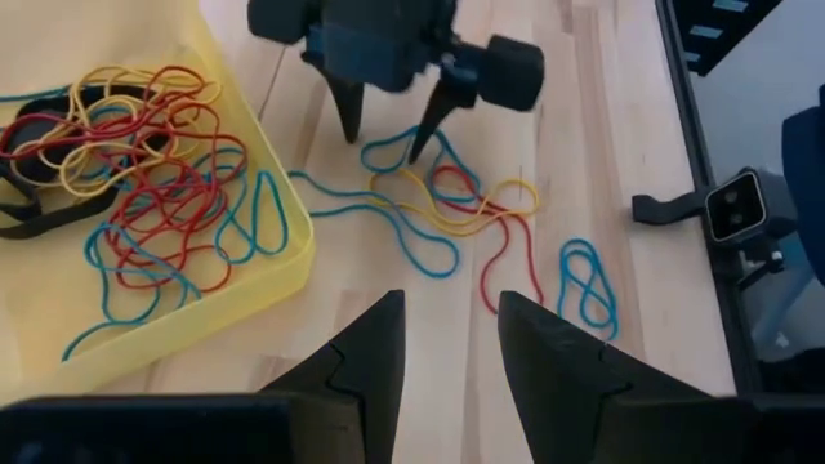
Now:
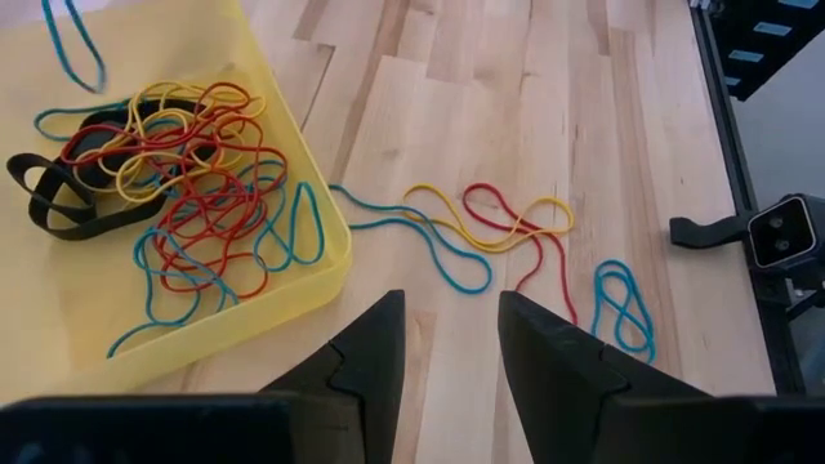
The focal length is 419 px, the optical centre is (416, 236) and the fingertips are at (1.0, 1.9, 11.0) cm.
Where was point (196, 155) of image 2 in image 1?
[148, 144]
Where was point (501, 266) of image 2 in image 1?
[468, 249]
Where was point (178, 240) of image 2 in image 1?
[133, 235]
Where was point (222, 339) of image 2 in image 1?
[186, 335]
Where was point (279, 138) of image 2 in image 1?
[236, 125]
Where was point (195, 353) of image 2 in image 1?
[157, 351]
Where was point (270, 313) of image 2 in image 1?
[235, 306]
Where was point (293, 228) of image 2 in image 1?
[255, 218]
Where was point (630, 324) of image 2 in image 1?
[595, 300]
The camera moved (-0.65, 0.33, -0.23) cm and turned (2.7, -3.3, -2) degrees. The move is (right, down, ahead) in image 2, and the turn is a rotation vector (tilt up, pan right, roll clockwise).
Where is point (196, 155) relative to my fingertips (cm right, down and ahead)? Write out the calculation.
Match in image 1: (148, 144)
Lens distortion: small, but the point shifts too little to triangulate reliably
Depth ≈ 30.0 cm
Right of the camera ≈ -15.9 cm
Down from the camera ≈ -5.9 cm
Offset = (right, down, depth) − fingertips = (-15.9, -5.9, 30.0) − (1.0, 1.9, 11.0) = (-16.9, -7.8, 19.0) cm
Between the fingers? no
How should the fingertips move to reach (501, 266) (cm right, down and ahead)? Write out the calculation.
Match in image 1: (468, 249)
Lens distortion: small
With the camera's turn undone = (468, 249) rotated by (-2.7, 3.3, 2) degrees = (492, 271)
Disparity in x = 492 − 501 = -9 px, too small to triangulate
Depth ≈ 30.0 cm
Right of the camera = (x − centre x) × depth / focal length = (501 − 416) × 30.0 / 419 = 6.1 cm
Down from the camera = (y − centre y) × depth / focal length = (266 − 236) × 30.0 / 419 = 2.1 cm
Offset = (right, down, depth) − fingertips = (6.1, 2.1, 30.0) − (1.0, 1.9, 11.0) = (5.1, 0.2, 19.0) cm
Between the fingers? no
